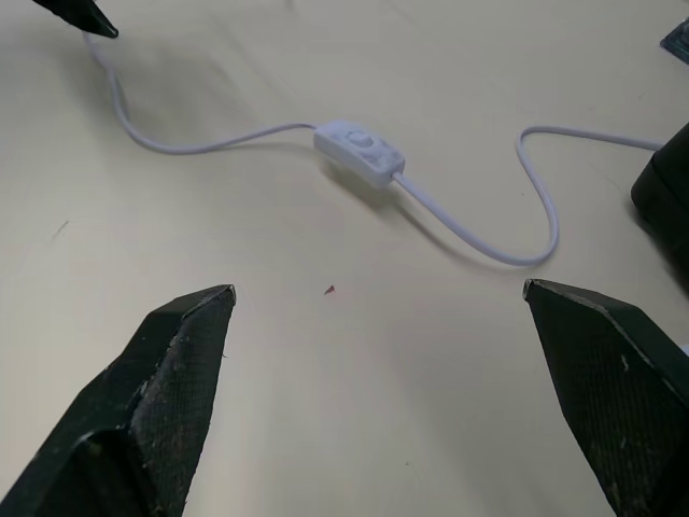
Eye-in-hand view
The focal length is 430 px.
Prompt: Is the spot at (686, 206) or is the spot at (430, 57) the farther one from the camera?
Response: the spot at (430, 57)

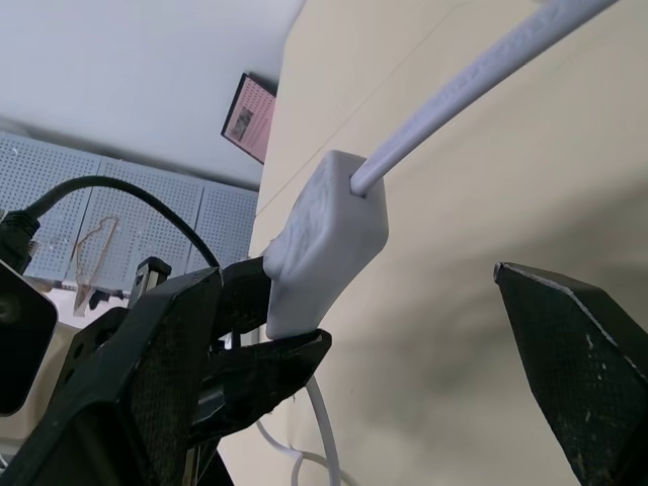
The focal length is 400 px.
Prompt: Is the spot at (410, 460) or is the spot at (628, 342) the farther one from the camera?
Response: the spot at (410, 460)

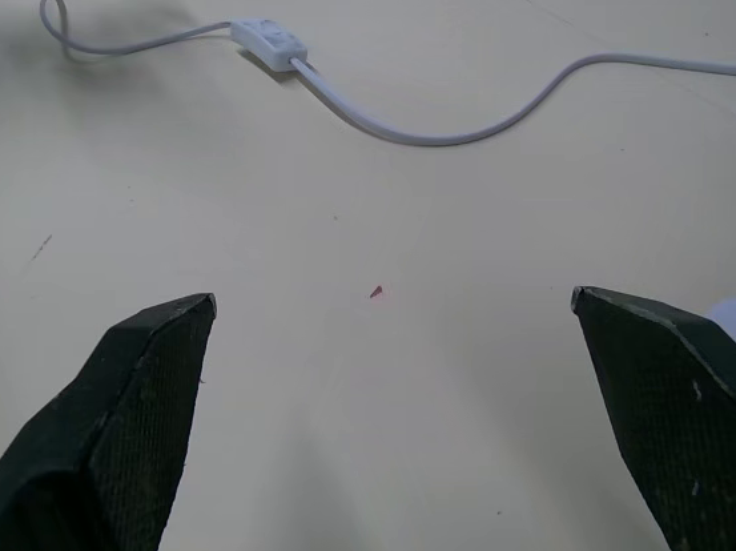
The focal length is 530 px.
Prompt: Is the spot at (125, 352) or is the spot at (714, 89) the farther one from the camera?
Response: the spot at (714, 89)

